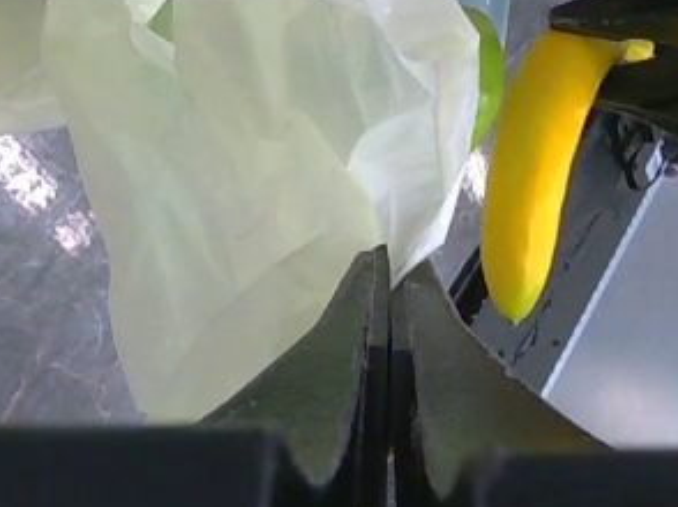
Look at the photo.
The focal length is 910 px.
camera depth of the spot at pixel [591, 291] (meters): 0.67
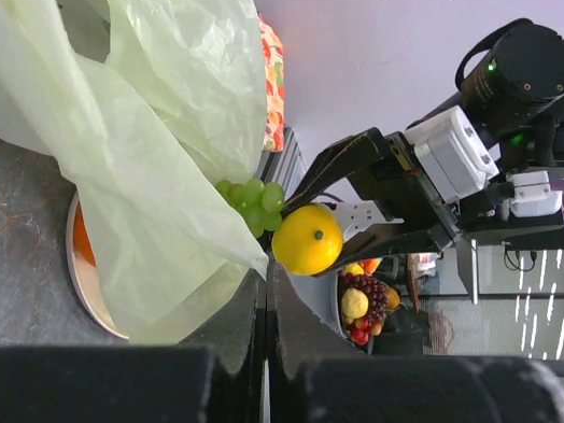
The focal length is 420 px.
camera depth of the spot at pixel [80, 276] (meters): 0.37
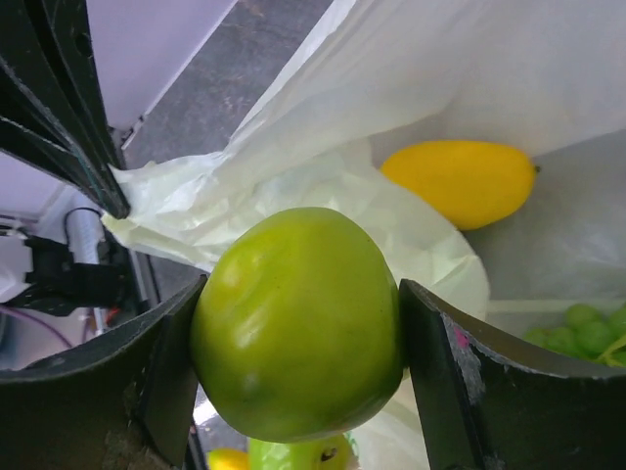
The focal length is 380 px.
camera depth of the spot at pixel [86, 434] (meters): 0.06
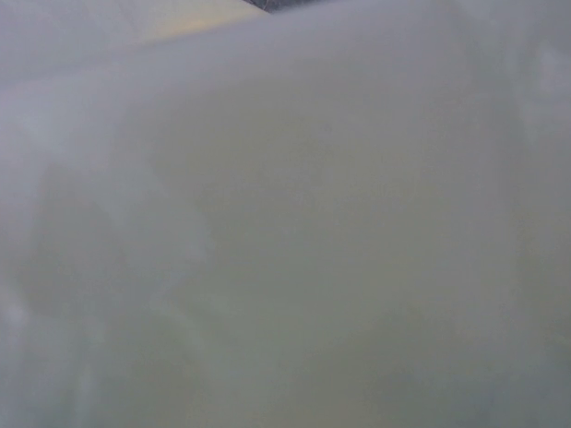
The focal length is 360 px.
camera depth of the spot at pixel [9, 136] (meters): 0.19
